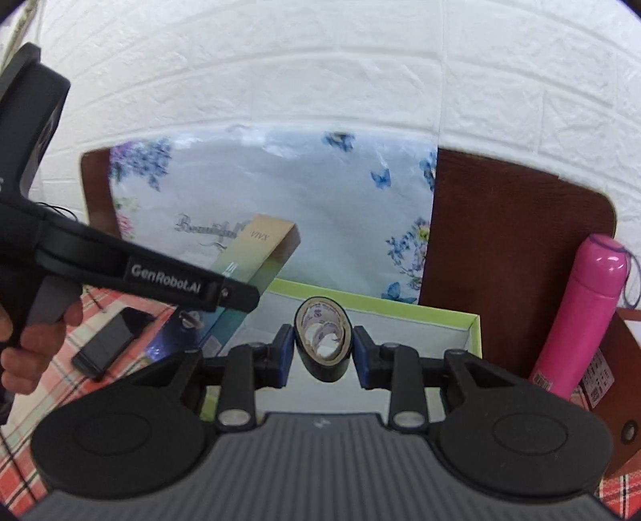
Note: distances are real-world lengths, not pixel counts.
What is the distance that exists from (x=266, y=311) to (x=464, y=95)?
0.315 m

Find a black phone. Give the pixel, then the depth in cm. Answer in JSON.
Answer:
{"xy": [106, 346], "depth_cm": 31.9}

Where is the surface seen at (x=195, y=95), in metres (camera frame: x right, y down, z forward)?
(-0.160, -0.209, 0.310)

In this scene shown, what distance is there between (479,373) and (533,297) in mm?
249

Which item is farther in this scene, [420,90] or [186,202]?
[186,202]

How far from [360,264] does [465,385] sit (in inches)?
9.57

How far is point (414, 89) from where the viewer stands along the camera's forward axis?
23.5 cm

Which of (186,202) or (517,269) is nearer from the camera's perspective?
(517,269)

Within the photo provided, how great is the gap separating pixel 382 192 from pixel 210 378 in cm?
22.9

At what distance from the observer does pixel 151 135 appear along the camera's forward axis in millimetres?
358

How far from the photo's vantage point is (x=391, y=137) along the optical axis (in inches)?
9.93

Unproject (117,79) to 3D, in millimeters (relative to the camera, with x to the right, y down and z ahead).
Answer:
(-336, -299, 335)

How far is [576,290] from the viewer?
19.9 cm

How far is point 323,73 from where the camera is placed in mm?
256

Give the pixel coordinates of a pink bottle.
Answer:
(581, 308)

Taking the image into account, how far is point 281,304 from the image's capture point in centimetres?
33.1

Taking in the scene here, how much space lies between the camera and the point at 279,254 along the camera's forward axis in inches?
8.71

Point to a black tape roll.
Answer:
(322,346)

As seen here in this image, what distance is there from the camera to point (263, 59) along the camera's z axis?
0.266m

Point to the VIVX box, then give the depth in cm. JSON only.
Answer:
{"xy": [261, 261], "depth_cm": 20.8}

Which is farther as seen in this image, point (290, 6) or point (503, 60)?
point (290, 6)
